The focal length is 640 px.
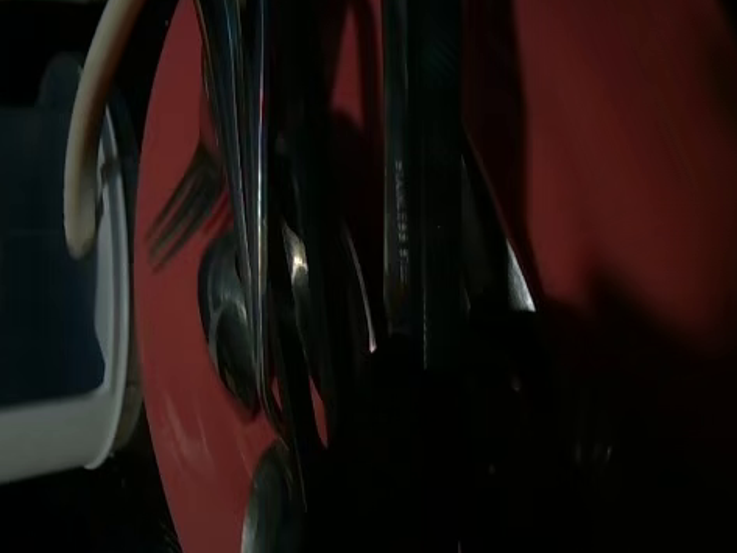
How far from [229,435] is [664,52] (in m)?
0.16

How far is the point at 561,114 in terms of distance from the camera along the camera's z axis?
9.2 centimetres

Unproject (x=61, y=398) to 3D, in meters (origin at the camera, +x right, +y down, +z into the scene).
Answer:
(-0.142, 0.056, 0.293)

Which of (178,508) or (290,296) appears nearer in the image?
(290,296)

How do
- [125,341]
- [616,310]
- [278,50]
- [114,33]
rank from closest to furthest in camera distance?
[616,310], [278,50], [114,33], [125,341]

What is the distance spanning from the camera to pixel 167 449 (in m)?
0.23

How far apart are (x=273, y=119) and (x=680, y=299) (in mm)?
83

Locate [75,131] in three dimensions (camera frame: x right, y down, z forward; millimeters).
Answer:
(-114, -56, 245)

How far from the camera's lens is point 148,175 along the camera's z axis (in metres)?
0.22

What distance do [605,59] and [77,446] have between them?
1.027 ft

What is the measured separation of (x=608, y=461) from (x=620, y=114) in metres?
0.05

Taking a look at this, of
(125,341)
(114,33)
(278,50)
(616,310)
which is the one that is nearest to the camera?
(616,310)

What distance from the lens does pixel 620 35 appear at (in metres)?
0.09

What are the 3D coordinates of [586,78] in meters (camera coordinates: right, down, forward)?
(0.032, -0.029, 0.092)

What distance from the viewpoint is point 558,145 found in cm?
9.3

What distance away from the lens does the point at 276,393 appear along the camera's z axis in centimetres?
14.3

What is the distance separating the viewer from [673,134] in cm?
8.7

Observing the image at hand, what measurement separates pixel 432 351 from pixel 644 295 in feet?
0.10

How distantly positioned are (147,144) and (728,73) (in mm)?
187

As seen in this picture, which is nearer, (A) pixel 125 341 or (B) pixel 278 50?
(B) pixel 278 50

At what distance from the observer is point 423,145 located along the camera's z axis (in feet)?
0.33

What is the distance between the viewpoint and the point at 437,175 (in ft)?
0.33

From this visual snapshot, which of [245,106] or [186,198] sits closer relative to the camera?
[245,106]
